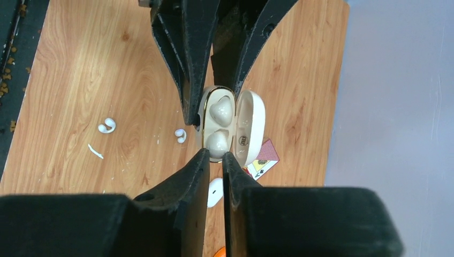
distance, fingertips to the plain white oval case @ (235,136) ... 2 centimeters.
